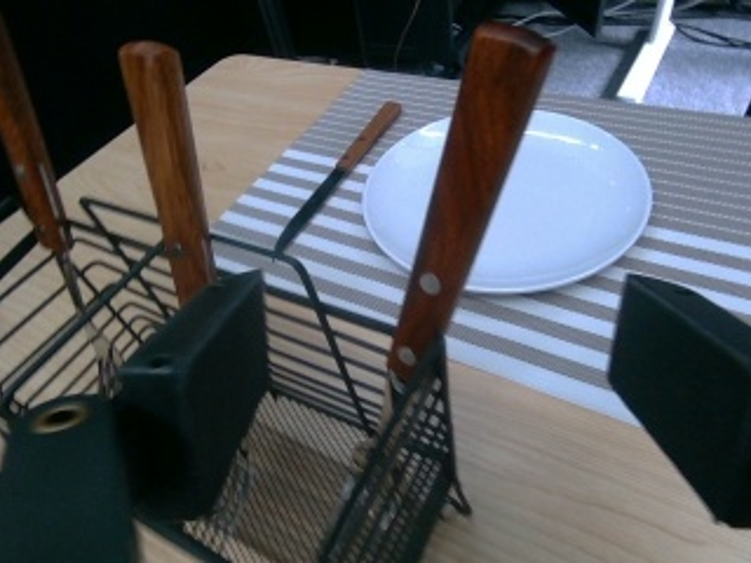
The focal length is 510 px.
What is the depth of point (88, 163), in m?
0.503
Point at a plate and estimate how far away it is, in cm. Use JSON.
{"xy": [573, 205], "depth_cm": 36.6}
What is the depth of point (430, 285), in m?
0.135
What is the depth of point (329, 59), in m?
1.729
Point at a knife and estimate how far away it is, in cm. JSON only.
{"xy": [388, 113], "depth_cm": 46.7}
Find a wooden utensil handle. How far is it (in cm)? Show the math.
Pixel: (3, 90)
Opposite edges: (2, 134), (37, 121)
Apparent span = √((37 - 2)² + (134 - 121)²) = 37 px
Physical span ≈ 1.4 cm
Depth = focal length × physical span / apparent span = 510 × 1.4 / 37 = 19.3 cm
